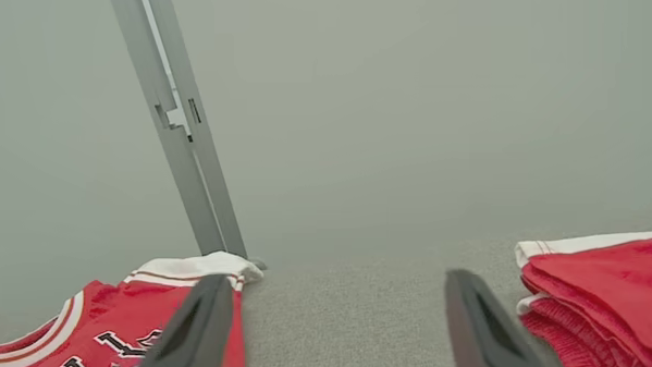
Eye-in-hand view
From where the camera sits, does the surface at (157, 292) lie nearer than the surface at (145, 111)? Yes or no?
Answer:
yes
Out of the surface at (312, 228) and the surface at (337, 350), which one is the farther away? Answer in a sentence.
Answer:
In this photo, of the surface at (312, 228) and the surface at (337, 350), the more distant one is the surface at (312, 228).
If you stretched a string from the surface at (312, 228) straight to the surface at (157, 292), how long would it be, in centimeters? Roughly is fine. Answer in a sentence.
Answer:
The surface at (312, 228) and the surface at (157, 292) are 38 centimeters apart.
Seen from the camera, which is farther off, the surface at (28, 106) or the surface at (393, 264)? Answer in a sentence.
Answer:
Of the surface at (28, 106) and the surface at (393, 264), the camera is farther from the surface at (28, 106).
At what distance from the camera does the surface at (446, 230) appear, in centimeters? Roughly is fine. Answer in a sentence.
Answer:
The z-distance from the camera to the surface at (446, 230) is 82 centimeters.
